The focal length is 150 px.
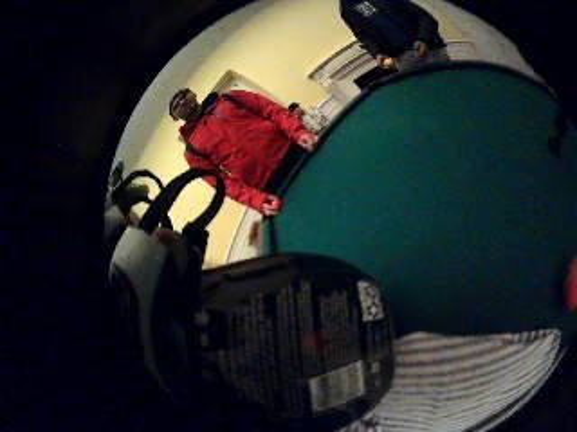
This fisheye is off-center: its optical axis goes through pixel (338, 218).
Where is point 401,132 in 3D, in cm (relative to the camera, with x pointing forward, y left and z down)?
(30.6, -15.6, -21.3)

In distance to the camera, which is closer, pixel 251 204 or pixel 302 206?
pixel 302 206

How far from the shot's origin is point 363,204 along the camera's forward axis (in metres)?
0.295

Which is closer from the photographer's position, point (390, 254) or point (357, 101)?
point (390, 254)

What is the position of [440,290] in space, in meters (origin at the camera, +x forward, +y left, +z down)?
(0.131, -0.120, 0.086)

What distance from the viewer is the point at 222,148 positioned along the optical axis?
596mm

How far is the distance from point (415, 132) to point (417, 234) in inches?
9.56

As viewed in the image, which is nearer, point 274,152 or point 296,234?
point 296,234

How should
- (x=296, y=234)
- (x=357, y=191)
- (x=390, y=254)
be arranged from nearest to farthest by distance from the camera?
(x=390, y=254), (x=357, y=191), (x=296, y=234)

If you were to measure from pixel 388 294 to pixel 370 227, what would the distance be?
0.118m

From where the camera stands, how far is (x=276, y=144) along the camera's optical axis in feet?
2.449

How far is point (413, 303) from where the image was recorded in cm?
14.7

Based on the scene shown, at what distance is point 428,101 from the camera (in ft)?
0.909

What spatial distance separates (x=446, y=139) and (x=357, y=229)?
0.250m

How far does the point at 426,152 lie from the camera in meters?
0.229

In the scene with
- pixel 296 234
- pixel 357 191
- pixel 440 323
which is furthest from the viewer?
pixel 296 234

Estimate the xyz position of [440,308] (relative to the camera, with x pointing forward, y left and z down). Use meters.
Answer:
(0.120, -0.118, 0.105)

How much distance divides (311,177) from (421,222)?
1.588ft

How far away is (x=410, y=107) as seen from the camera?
323mm

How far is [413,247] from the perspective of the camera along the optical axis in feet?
0.601

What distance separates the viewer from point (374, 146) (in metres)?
0.359

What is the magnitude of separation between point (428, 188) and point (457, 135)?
5.28 inches

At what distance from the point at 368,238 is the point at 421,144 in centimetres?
21.7
